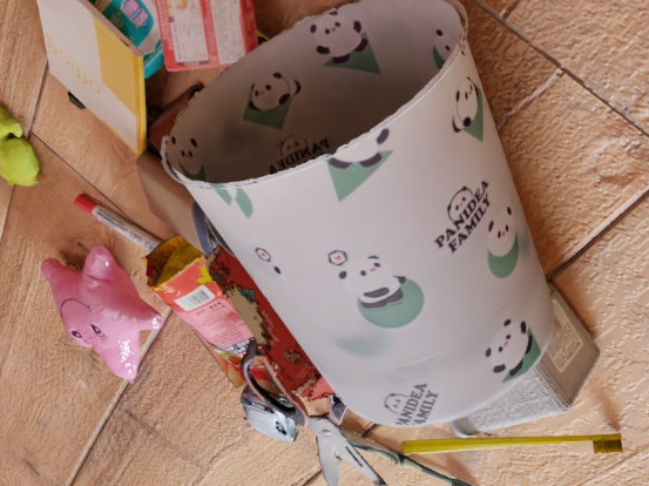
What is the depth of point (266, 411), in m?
1.181
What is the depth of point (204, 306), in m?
1.109
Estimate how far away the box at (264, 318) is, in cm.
97.7
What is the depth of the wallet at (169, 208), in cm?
105.5
